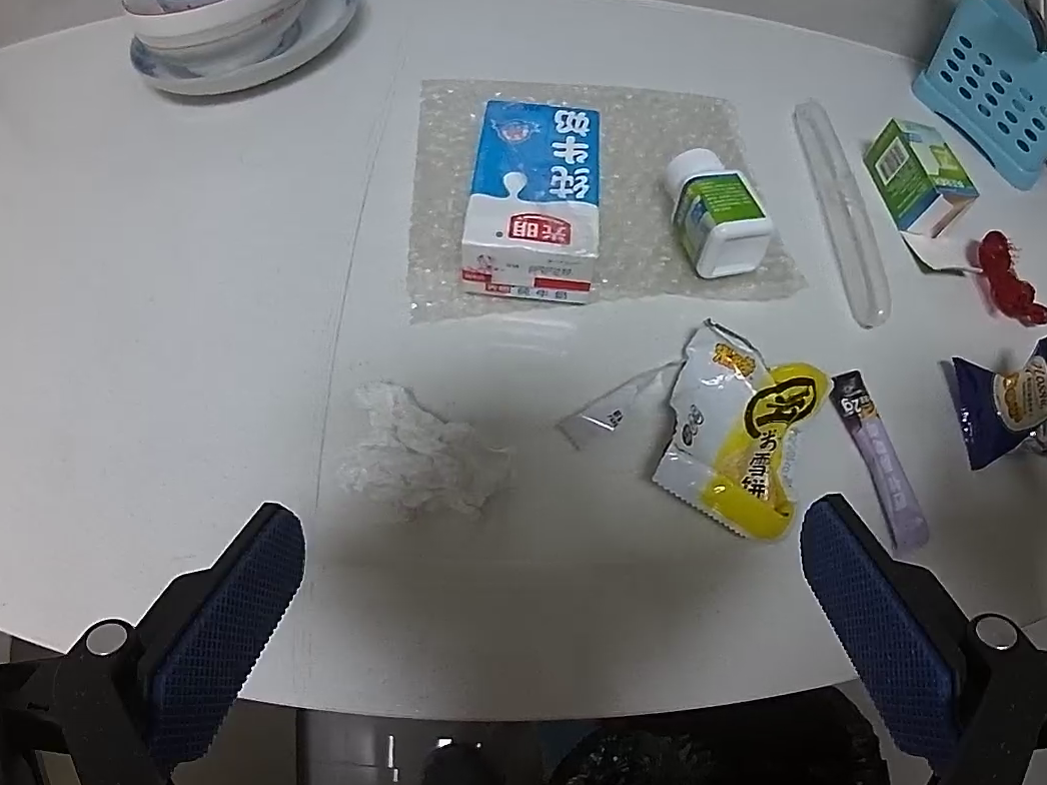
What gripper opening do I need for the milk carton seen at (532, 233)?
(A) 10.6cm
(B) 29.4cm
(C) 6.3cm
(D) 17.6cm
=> (C)
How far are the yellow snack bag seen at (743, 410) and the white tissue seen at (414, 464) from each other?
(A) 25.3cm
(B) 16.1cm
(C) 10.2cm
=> (B)
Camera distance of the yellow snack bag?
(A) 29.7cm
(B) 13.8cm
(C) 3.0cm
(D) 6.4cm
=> (A)
